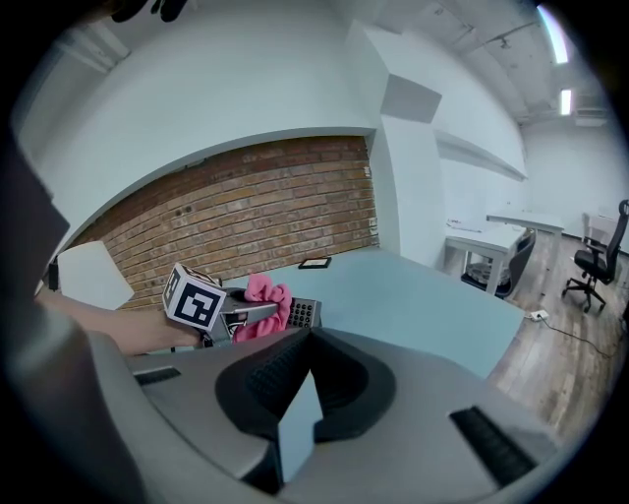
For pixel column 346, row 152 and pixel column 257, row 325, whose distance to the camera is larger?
pixel column 346, row 152
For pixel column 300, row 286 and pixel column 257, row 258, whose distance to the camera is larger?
pixel column 257, row 258
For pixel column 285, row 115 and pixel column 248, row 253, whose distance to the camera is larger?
pixel column 248, row 253
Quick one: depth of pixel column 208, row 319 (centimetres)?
16.5 centimetres
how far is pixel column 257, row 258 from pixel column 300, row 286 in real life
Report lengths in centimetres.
33.4 centimetres
